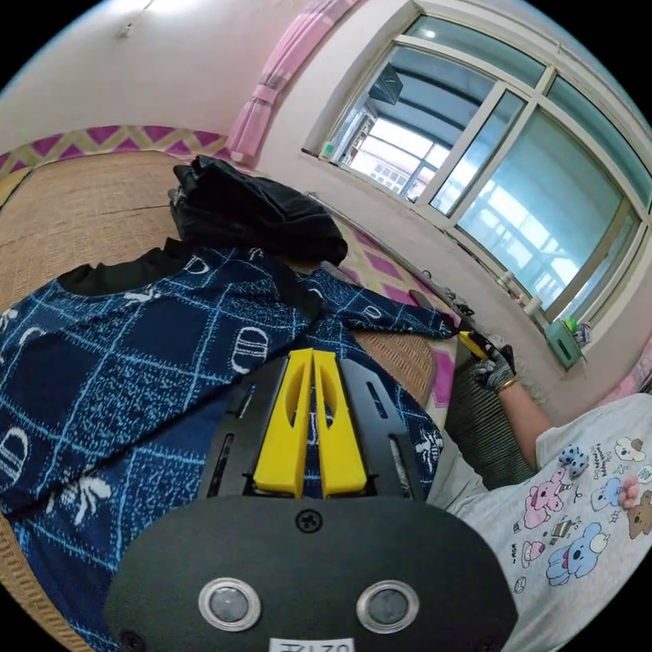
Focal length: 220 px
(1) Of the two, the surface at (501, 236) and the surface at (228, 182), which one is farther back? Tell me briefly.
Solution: The surface at (501, 236) is the more distant one.
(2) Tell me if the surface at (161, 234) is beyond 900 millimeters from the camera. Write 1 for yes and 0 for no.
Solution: 0
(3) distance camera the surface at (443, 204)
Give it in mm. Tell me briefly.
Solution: About 1231 millimeters from the camera.
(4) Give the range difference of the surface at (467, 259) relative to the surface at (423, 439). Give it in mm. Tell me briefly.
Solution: It's 796 millimeters deeper.
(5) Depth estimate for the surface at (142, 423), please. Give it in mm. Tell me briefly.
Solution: Maybe 175 millimeters.
